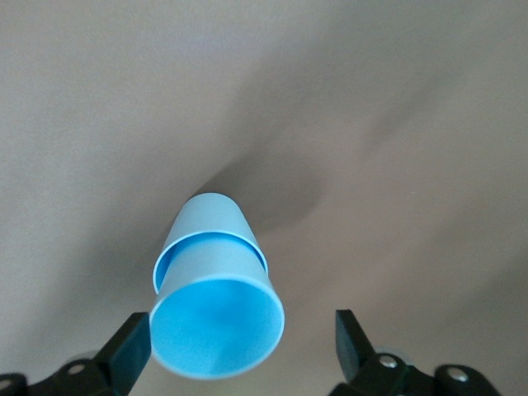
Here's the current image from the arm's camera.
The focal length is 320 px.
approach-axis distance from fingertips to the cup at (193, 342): 0.7cm
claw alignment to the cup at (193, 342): Left by 2.9cm / down by 1.9cm
